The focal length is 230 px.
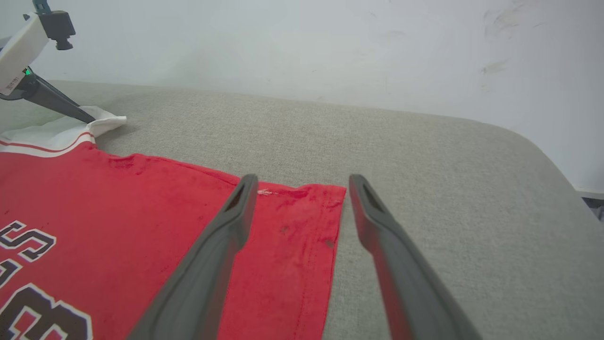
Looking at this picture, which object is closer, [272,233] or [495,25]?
[272,233]

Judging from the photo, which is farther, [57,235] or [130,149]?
[130,149]

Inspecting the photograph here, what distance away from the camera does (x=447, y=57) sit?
46.7cm

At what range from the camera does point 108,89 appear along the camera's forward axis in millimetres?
430

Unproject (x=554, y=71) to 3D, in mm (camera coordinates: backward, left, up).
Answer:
(-440, -523, 194)

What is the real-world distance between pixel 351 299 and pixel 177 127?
0.290 meters

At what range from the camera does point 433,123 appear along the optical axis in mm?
346

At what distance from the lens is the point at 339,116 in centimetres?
34.8

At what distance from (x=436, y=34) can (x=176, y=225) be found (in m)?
0.548

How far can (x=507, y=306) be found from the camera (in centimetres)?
16.0

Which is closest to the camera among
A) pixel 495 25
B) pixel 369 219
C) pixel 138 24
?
pixel 369 219

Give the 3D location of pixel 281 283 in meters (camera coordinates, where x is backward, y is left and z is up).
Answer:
(-0.166, 0.013, -0.085)

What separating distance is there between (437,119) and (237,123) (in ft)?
1.011

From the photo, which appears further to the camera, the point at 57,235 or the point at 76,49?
the point at 76,49

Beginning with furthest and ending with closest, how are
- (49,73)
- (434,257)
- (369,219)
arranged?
(49,73), (434,257), (369,219)

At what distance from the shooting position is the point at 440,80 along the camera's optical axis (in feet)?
1.639

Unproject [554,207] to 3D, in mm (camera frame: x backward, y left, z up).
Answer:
(-231, -273, -45)

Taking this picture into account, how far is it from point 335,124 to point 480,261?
221 mm

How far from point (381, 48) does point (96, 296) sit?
0.568 metres

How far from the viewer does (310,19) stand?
0.470 m

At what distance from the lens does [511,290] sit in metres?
0.168

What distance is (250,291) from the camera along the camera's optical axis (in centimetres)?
16.2

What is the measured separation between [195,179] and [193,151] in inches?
2.02
